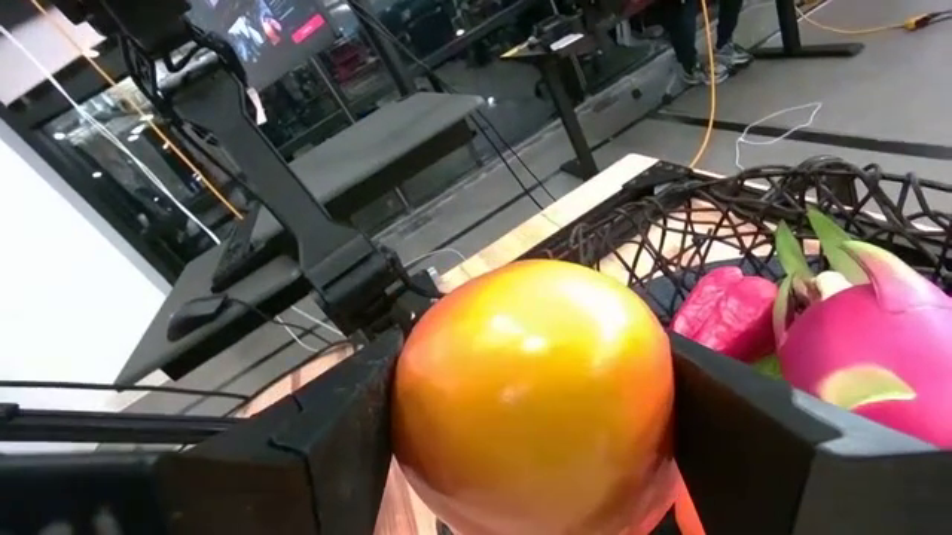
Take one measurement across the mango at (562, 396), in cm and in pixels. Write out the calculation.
Actual size ≈ 5.0 cm
Opposite edges: (393, 396), (673, 396)
Size in the image = 673 - 393 = 280 px
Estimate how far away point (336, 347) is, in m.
0.654
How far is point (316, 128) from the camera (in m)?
3.226
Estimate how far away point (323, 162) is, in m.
1.038
